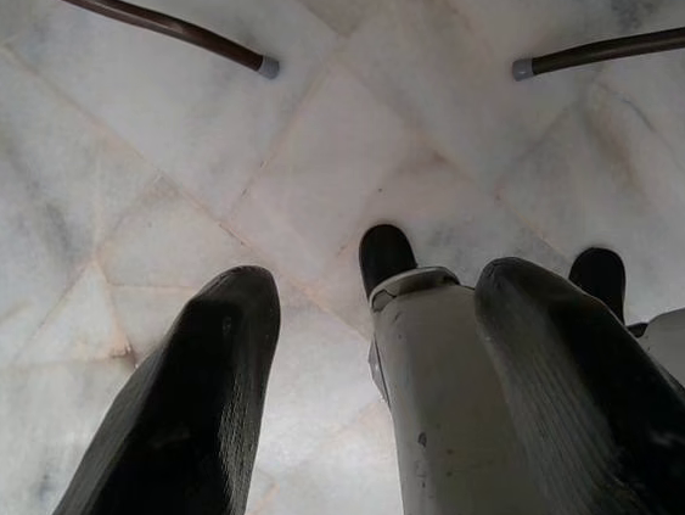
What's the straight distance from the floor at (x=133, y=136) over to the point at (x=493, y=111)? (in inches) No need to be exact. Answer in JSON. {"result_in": 19}
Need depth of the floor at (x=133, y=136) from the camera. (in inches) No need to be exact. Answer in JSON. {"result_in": 26}
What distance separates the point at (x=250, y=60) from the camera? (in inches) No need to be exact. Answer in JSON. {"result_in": 24}
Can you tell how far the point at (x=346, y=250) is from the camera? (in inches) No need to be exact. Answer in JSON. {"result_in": 26}
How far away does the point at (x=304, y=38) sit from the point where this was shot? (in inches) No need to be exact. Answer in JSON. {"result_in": 25}
